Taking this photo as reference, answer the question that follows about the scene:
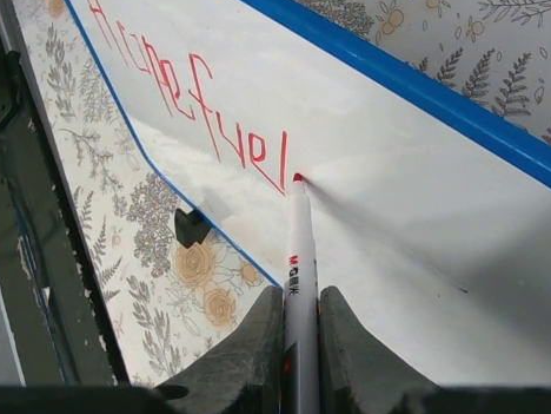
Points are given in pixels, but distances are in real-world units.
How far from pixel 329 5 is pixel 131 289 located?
27.1 cm

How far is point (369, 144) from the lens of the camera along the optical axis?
0.144 meters

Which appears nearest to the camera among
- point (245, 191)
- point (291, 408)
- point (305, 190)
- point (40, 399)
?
point (40, 399)

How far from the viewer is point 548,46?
26.9 cm

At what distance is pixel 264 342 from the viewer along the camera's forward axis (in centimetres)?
9.8

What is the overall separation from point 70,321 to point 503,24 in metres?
0.422

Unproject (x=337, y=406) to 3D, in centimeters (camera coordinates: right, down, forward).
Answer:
(0.9, 2.8, 7.0)

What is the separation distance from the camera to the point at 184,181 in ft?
1.132

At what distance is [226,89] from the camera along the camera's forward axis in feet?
0.644

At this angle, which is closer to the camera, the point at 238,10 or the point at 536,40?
the point at 238,10

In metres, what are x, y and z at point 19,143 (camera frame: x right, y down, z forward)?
(-0.263, -0.065, 0.542)

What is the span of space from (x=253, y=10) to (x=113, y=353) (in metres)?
0.369

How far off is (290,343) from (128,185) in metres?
0.355

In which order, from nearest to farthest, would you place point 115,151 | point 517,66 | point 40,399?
point 40,399, point 517,66, point 115,151

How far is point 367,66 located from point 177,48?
11.1 cm

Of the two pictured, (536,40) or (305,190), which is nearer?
(305,190)

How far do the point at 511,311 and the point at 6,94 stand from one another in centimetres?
55.9

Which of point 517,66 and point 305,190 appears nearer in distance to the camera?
point 305,190

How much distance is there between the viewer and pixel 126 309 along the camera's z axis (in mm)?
432

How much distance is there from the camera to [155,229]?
42.2 centimetres

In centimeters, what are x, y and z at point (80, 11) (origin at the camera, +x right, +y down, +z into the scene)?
(-10.2, -10.3, 28.0)

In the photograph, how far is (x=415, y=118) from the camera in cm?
12.0

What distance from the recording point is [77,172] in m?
0.487
